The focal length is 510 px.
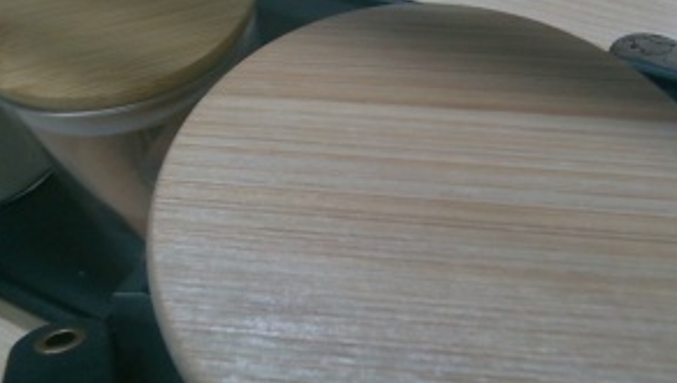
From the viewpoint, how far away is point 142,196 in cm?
14.0

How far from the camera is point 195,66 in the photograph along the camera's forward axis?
0.109m

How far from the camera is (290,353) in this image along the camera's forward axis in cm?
4.8

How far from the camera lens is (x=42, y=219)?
0.191 meters

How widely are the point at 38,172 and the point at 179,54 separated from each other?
119mm

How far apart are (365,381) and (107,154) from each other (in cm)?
9.9

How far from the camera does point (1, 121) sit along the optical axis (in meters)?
0.175

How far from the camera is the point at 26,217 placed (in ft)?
0.628

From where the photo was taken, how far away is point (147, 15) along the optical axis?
4.61 inches

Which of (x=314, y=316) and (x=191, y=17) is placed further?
(x=191, y=17)

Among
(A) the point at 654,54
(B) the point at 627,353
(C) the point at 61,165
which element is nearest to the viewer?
(B) the point at 627,353

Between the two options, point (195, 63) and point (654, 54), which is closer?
point (195, 63)

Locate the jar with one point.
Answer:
(455,256)

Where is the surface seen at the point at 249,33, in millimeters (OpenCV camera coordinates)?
(-21, -38, 122)

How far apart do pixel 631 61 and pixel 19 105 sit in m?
0.238

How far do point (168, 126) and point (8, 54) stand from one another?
0.035 metres

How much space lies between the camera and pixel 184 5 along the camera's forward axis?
0.118m

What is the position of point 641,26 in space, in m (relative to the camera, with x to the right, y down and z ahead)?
(0.164, -0.089, 0.264)
